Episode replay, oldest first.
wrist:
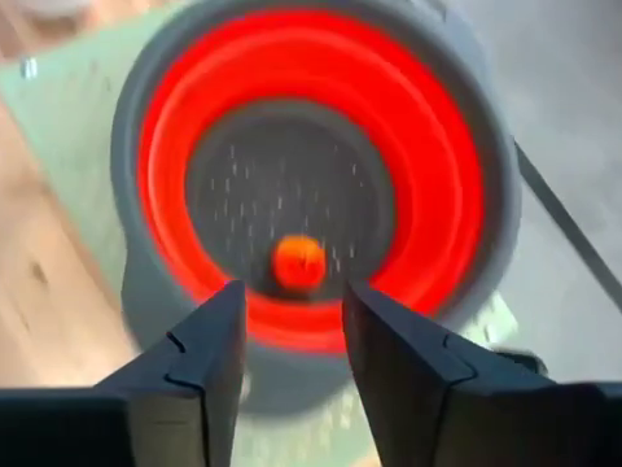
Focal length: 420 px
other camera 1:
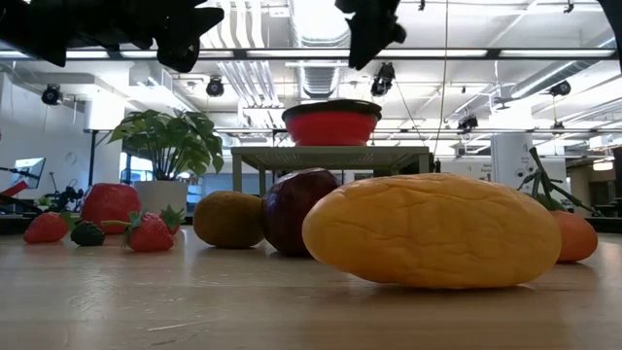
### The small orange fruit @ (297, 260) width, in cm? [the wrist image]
3.1

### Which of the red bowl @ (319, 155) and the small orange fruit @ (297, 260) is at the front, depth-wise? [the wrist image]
small orange fruit

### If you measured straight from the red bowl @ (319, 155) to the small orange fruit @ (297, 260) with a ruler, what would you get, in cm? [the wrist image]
8.2

